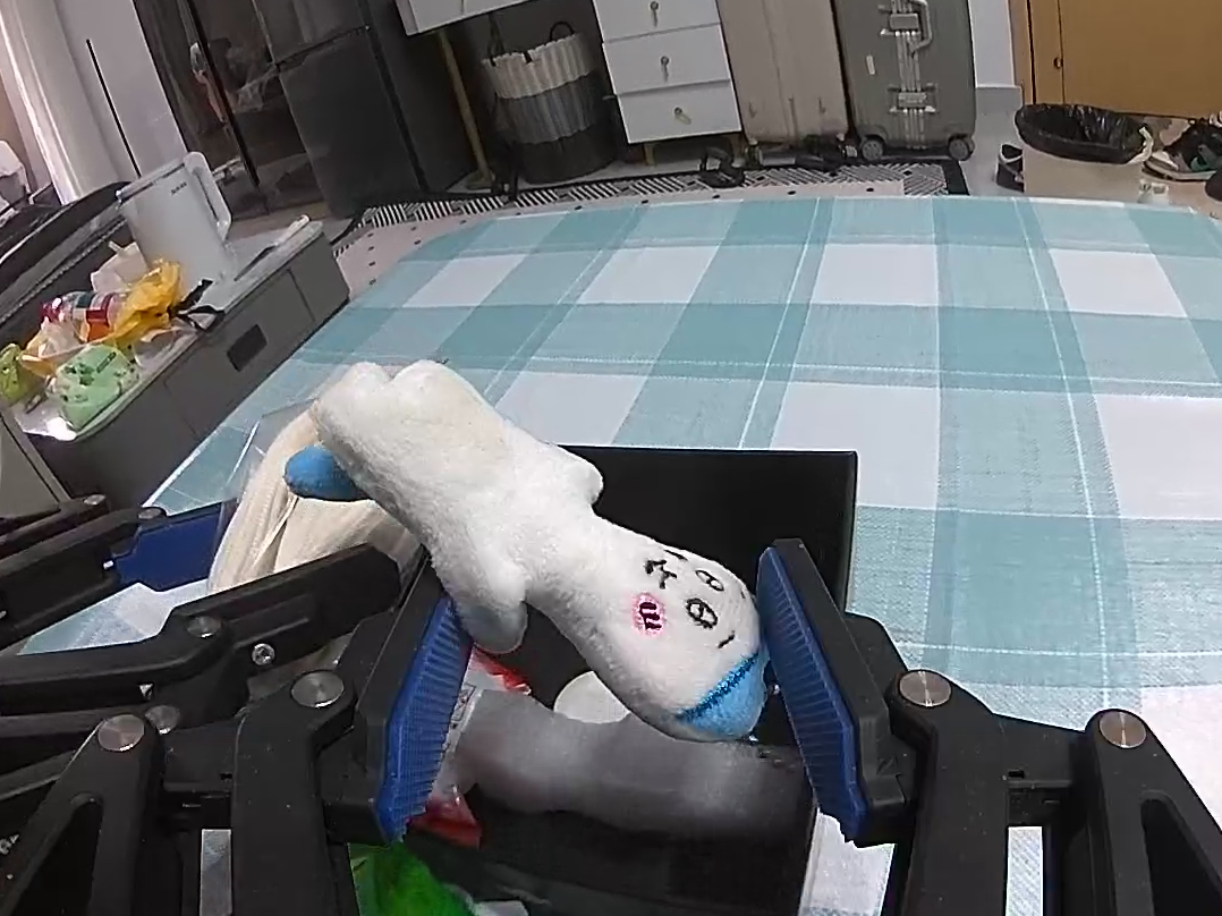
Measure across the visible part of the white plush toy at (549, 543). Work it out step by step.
Actual size ≈ 3.4 cm
Endpoints: (475, 641), (600, 478)
Apparent size = √((600 - 475)² + (641 - 478)²) = 205 px
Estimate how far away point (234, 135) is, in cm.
257.6
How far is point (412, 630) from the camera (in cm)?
9.1
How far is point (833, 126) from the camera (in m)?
1.730
